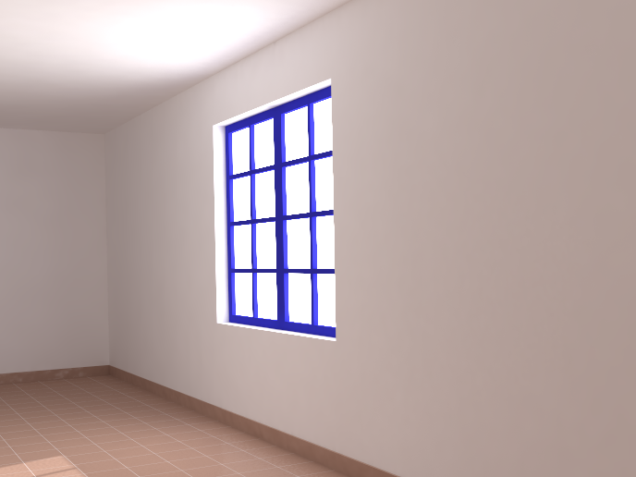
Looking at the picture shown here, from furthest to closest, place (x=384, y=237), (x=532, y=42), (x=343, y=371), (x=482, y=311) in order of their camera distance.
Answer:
(x=343, y=371) → (x=384, y=237) → (x=482, y=311) → (x=532, y=42)

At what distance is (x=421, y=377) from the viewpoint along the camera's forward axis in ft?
12.4

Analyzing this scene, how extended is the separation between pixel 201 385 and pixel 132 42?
103 inches

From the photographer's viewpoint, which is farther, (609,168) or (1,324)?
(1,324)

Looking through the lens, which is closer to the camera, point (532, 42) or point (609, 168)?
point (609, 168)

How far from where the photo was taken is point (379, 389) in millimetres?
4075

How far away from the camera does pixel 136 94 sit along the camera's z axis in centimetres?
662

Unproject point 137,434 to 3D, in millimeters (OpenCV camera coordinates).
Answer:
(-1221, 1322, 5530)

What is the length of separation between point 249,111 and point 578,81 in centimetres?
288

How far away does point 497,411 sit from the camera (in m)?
3.31

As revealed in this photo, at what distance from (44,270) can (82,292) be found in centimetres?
44

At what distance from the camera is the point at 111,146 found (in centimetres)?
838

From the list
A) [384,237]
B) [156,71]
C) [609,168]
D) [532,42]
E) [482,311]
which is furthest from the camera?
[156,71]

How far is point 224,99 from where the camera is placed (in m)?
5.80

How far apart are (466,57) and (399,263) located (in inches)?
39.9

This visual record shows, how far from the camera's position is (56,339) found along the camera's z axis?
8.31 meters

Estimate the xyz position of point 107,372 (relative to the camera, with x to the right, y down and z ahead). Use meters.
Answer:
(-2.19, 1.39, 8.54)

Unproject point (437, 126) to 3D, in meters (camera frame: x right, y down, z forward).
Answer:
(0.53, -0.50, 3.66)

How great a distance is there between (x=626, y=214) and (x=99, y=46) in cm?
357

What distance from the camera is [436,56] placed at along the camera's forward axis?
3666 mm

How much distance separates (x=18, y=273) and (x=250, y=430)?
384 cm

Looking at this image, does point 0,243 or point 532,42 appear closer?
point 532,42

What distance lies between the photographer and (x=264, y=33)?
491 centimetres
